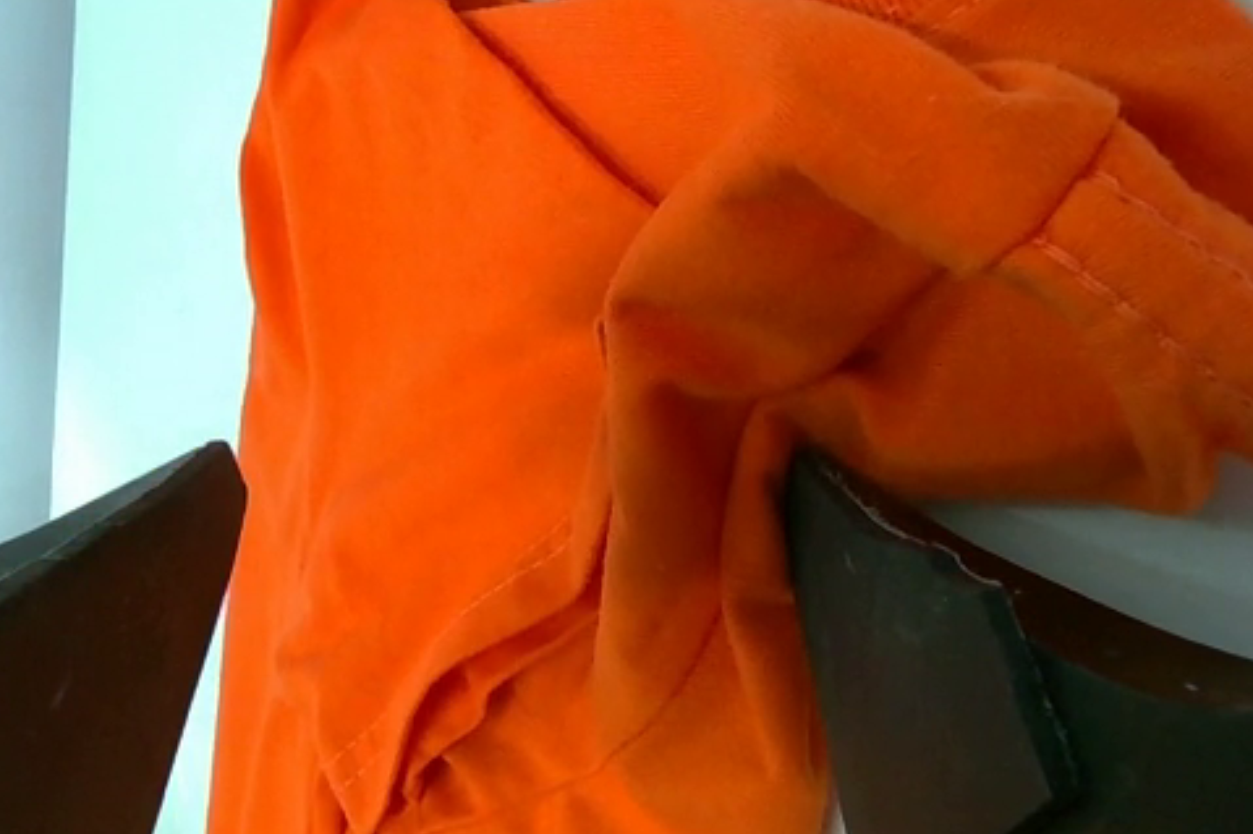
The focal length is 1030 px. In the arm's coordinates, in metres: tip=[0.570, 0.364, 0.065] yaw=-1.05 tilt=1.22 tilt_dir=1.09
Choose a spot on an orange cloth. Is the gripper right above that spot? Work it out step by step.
Orange cloth: pixel (901, 166)
Spot straight below the gripper: (628, 466)
Offset right in the picture ≈ 0.059 m
Offset up in the picture ≈ 0.036 m
Picture right, in the arm's axes = (cos(yaw), sin(yaw)) = (cos(-1.05), sin(-1.05)) = (0.498, -0.867)
Picture up, in the arm's axes = (-sin(yaw), cos(yaw)) = (0.867, 0.498)
Move = offset right × picture right + offset up × picture up = 0.059 × (0.498, -0.867) + 0.036 × (0.867, 0.498) = (0.061, -0.033) m
Goal = tip + move = (0.570, 0.364) + (0.061, -0.033) = (0.631, 0.331) m
Length of the move = √(0.061² + (-0.033)²) = 0.069 m
Lined up (within 0.02 m)? 0.069 ≥ 0.02, so no
